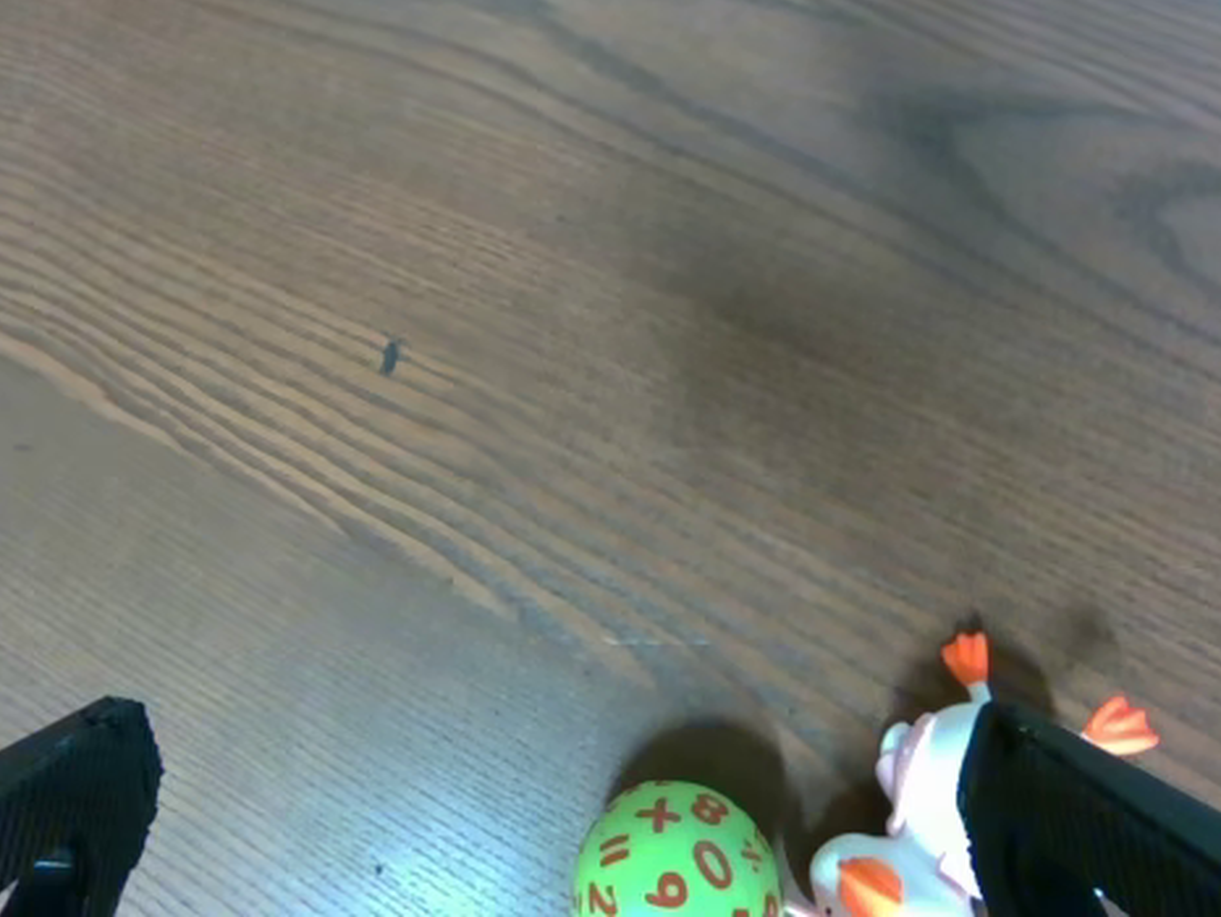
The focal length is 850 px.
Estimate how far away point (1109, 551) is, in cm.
30.6
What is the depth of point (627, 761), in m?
0.312
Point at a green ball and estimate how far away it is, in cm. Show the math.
Pixel: (674, 860)
Endpoints: (582, 848), (769, 848)
Size in the image = 769 - 582 = 187 px
Real size ≈ 5.8 cm
Depth = focal length · real size / size in the image = 850 · 5.8 / 187 = 26.4 cm
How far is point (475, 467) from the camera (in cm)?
34.2
